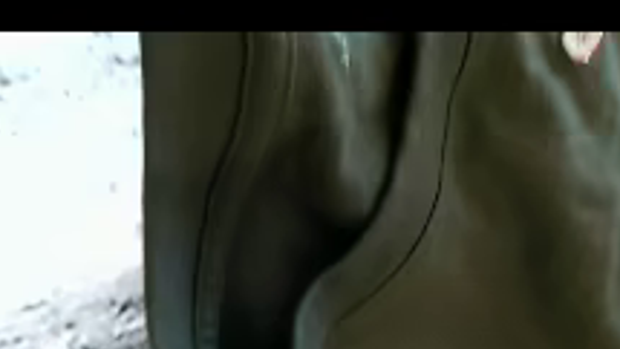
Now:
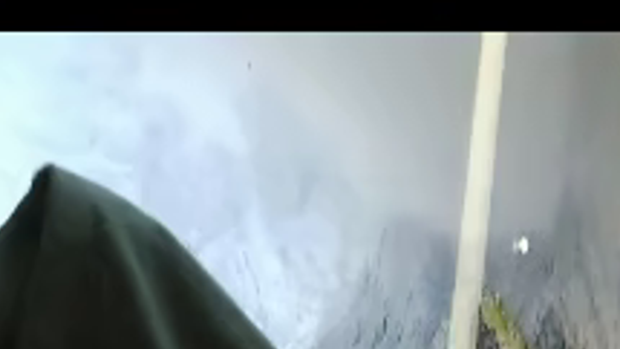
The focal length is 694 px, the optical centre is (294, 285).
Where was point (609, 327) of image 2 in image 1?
out of view
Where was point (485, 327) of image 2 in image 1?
out of view
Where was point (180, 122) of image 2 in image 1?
out of view
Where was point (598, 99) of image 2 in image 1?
out of view
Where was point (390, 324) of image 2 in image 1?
out of view
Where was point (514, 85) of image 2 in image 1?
out of view
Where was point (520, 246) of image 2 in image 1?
out of view
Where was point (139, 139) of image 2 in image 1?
out of view
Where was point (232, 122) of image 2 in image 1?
out of view
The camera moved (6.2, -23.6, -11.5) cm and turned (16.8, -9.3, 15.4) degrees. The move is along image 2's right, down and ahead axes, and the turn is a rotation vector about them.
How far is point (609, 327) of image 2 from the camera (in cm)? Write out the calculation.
Match in image 1: out of view, so can't triangulate
Depth ≈ 53.6 cm
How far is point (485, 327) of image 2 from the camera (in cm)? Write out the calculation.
Match in image 1: out of view, so can't triangulate
Depth ≈ 47.1 cm
